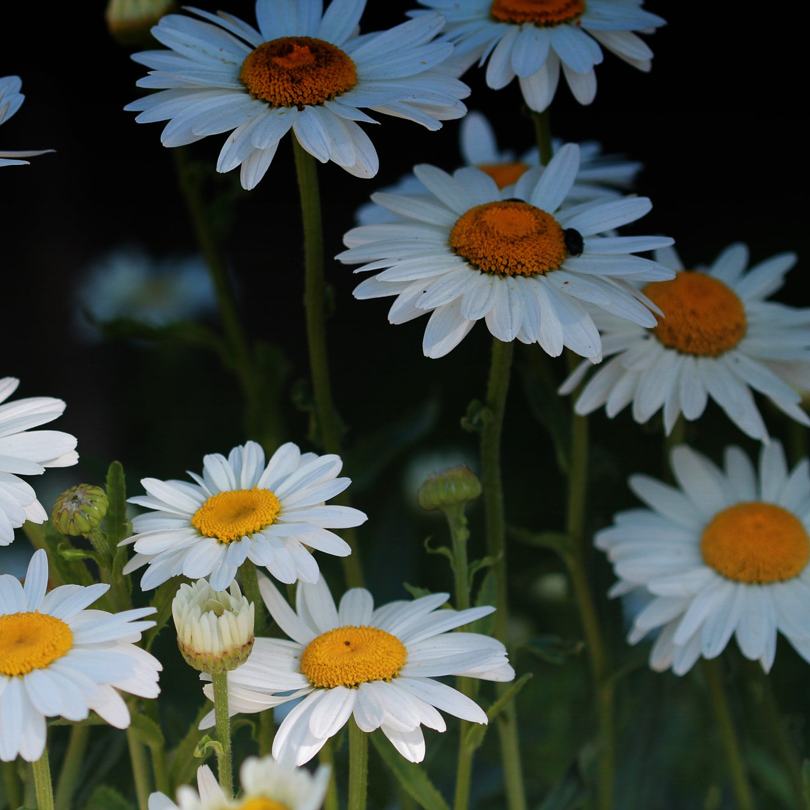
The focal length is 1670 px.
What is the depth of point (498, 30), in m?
0.363
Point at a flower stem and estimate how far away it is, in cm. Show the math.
Pixel: (317, 337)
Endpoints: (295, 137), (349, 585)
Size in the image = √((349 − 295)² + (585 − 137)²) = 451 px
Actual size ≈ 9.9 cm
Distance = focal length × actual size / size in the image = 1670 × 9.9 / 451 = 36.7 cm
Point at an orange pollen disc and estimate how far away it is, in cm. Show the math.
Pixel: (297, 72)
Endpoints: (240, 73), (355, 70)
Size in the image = √((355 − 240)² + (73 − 70)²) = 115 px
Actual size ≈ 2.3 cm
Distance = focal length × actual size / size in the image = 1670 × 2.3 / 115 = 33.4 cm
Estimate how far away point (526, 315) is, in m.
0.319
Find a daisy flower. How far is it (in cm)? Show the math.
Pixel: (508, 257)
Endpoints: (337, 255), (673, 272)
Size in the image = √((673 − 337)² + (272 − 255)²) = 336 px
Actual size ≈ 6.6 cm
Distance = focal length × actual size / size in the image = 1670 × 6.6 / 336 = 32.8 cm
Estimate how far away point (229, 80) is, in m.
0.342
